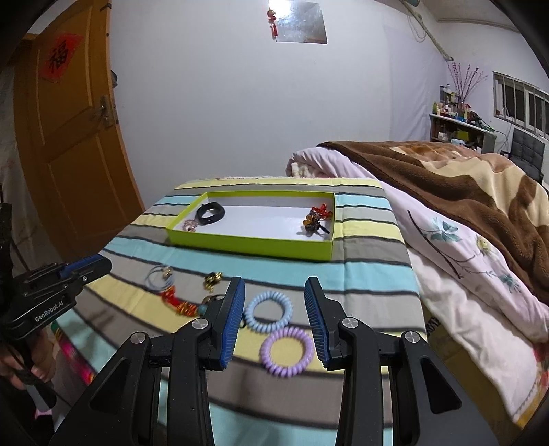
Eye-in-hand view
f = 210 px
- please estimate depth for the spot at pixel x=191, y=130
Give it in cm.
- 118.3 centimeters.
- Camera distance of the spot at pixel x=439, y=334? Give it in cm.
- 28.7 centimeters.
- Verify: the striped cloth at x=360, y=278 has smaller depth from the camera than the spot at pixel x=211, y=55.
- Yep.
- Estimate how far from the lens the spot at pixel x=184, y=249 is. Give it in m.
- 0.337 meters.
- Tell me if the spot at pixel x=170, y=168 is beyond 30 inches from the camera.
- Yep.
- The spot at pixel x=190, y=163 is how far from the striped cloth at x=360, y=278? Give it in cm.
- 135.0 centimeters.
